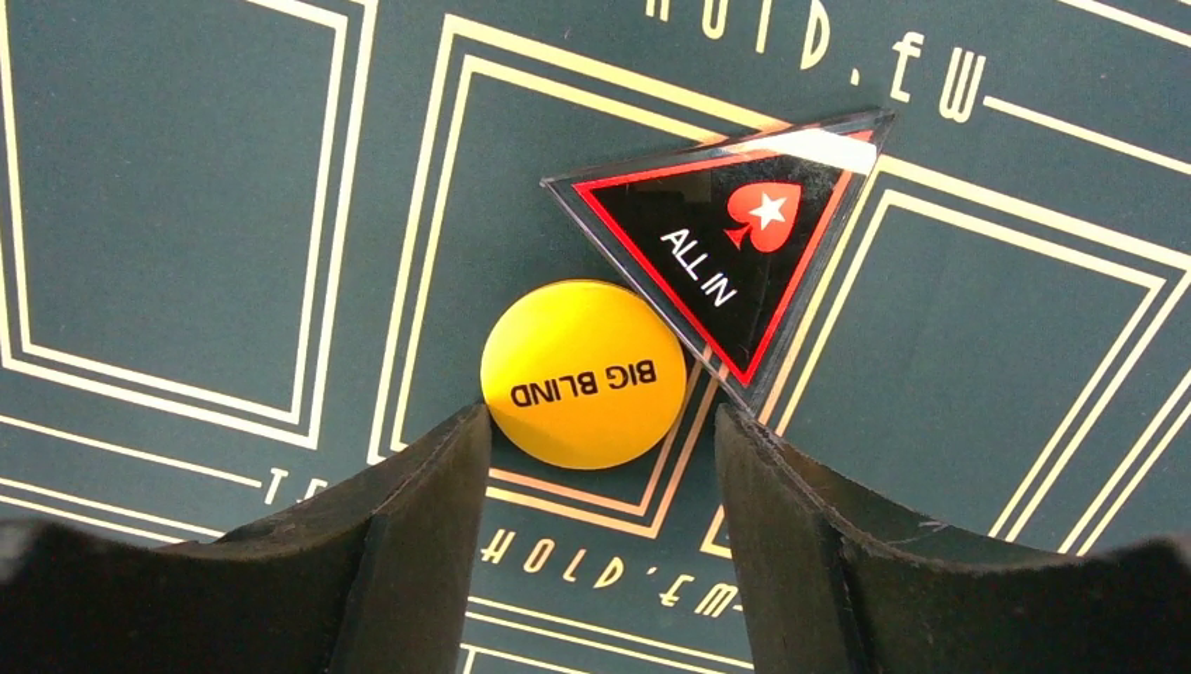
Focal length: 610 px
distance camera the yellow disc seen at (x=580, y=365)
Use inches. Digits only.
6
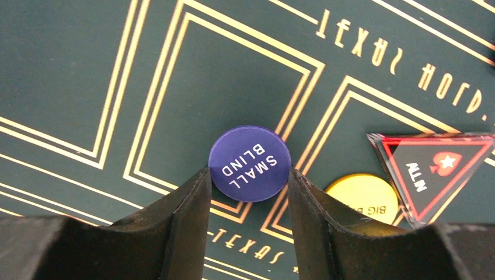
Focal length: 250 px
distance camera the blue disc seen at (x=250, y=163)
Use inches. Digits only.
6
